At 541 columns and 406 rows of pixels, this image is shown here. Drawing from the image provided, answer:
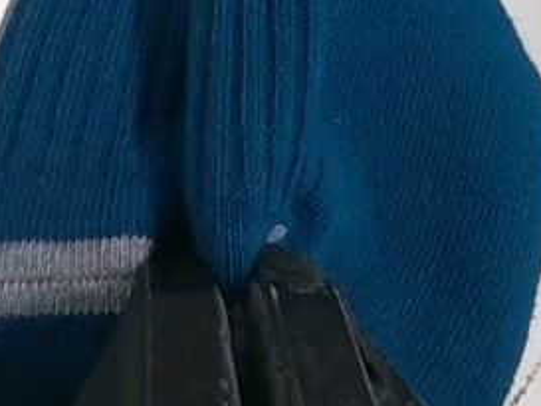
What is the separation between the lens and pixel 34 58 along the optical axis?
93mm

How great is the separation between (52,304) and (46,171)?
1.6cm

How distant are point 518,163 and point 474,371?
1.25 inches

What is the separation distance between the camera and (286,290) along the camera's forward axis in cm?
8.2

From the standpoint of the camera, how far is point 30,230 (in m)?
0.087

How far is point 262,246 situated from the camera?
0.300 feet

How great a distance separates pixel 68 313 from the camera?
8.7 cm

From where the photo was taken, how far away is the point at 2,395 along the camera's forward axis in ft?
0.277

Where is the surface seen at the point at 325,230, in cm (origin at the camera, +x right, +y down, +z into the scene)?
(0.7, 0.4, 10.7)

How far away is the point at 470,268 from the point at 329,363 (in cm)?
5.2

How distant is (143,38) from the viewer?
0.098 metres

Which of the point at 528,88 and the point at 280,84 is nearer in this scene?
the point at 280,84

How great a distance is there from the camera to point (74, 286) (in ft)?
0.286

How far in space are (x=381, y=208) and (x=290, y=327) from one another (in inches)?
1.70

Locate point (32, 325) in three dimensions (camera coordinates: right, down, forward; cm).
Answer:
(-2.7, 1.4, 8.5)

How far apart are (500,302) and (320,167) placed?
0.034m

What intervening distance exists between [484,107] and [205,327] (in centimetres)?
6.6

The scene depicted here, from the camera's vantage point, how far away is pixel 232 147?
9.2 cm

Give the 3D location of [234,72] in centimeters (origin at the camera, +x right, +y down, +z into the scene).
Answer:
(-0.4, -1.6, 9.5)
